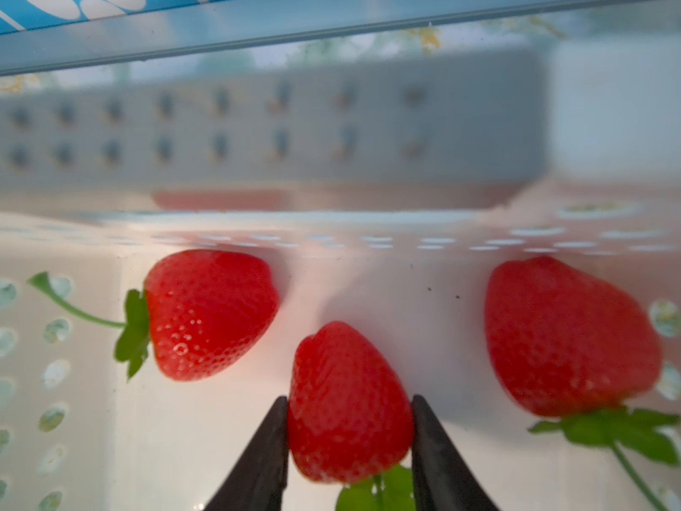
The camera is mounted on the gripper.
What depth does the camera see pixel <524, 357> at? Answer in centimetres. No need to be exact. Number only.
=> 8
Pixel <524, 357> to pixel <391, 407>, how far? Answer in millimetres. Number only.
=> 39
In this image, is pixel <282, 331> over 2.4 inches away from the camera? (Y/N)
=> Y.
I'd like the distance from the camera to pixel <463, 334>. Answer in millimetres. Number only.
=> 101
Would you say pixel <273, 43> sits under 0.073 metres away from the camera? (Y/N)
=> N.
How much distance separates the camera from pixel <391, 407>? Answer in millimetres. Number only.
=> 83
